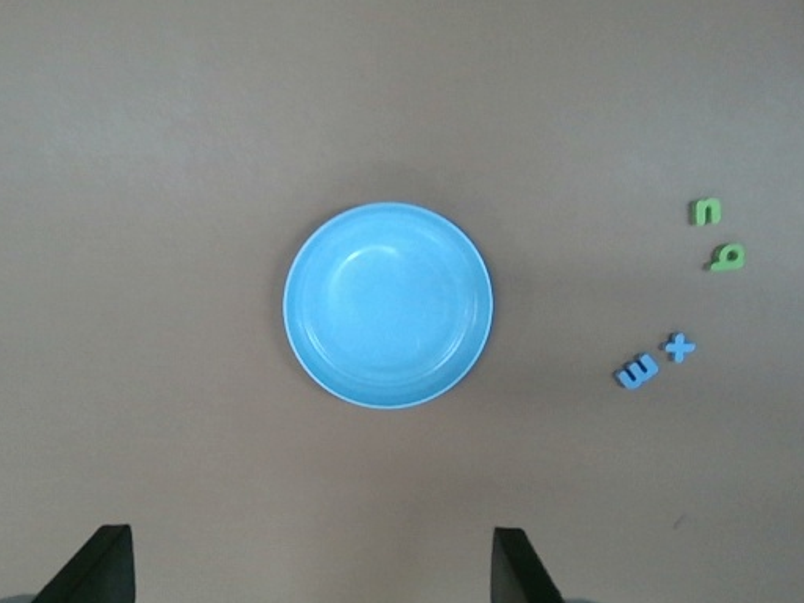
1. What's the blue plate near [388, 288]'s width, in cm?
19.8
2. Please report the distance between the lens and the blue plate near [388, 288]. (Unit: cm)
59.9
